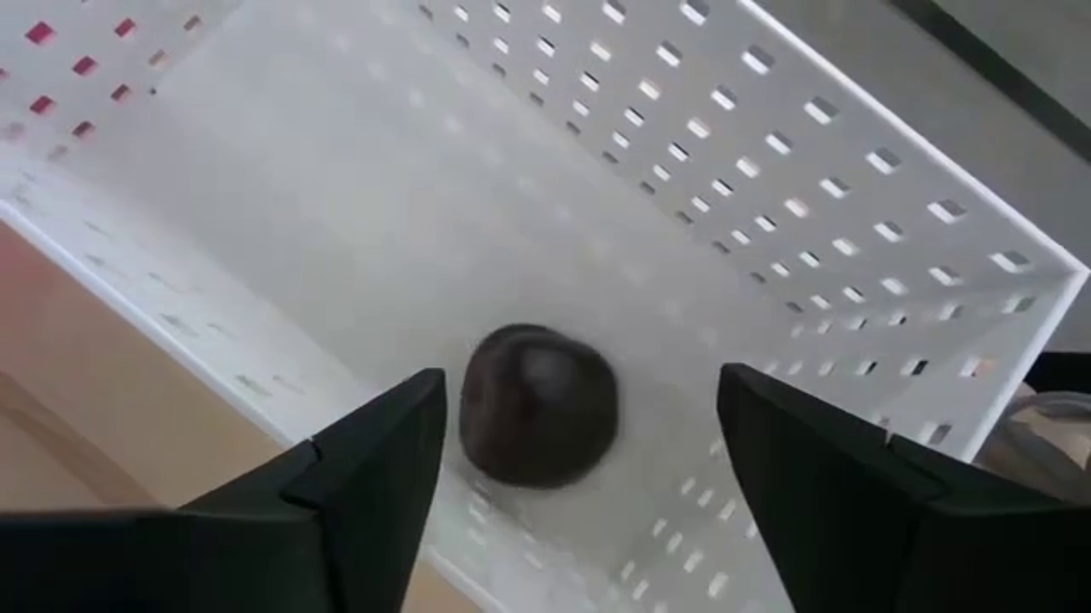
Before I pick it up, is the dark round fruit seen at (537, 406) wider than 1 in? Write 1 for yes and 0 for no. 1
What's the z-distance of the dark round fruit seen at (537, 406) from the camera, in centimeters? 20.1 cm
